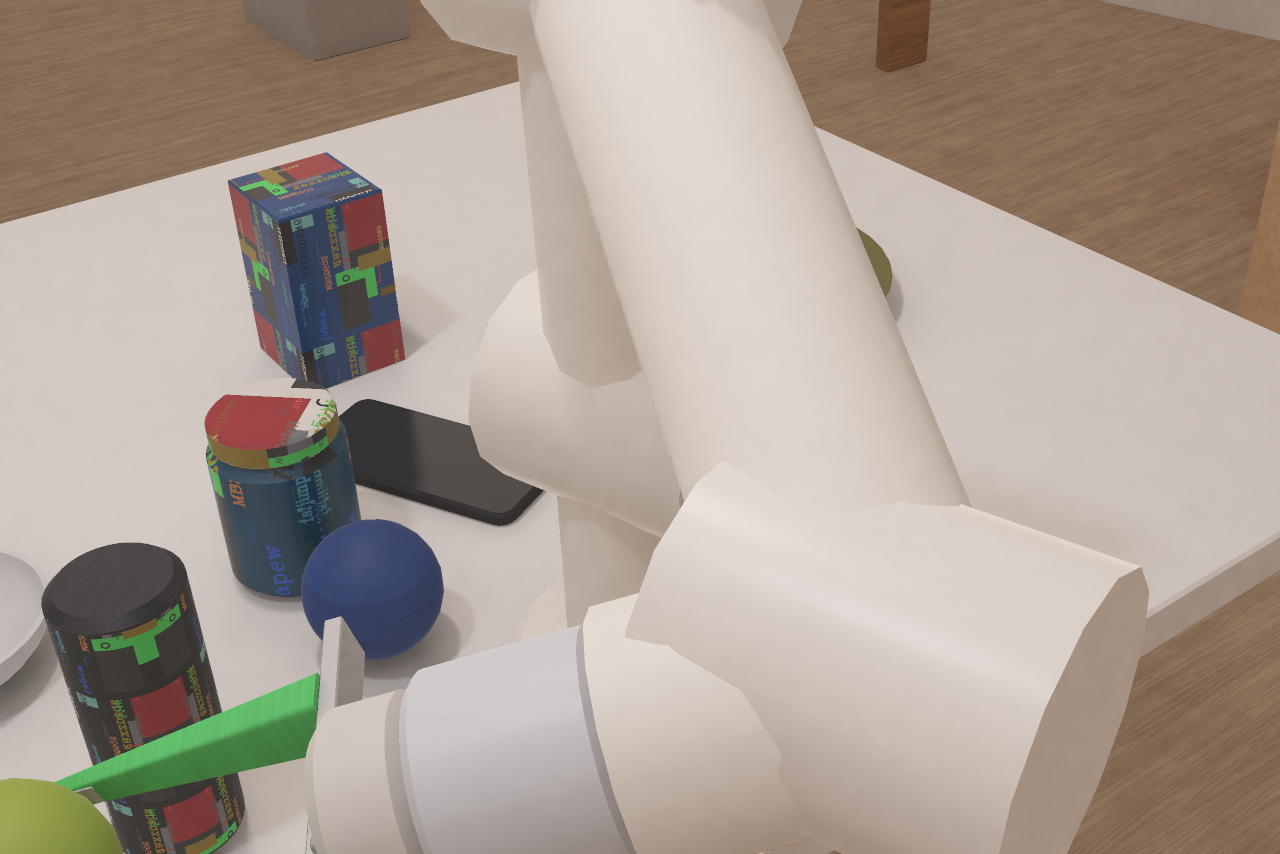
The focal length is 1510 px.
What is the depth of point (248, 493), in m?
0.723
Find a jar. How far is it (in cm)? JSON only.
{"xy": [278, 478], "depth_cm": 71.9}
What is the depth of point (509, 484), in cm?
82.6
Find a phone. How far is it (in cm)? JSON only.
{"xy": [430, 463], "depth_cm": 84.6}
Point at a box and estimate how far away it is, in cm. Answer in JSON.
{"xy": [319, 269], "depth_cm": 89.1}
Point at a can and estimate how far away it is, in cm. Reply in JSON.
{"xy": [141, 686], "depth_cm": 56.4}
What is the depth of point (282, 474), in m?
0.720
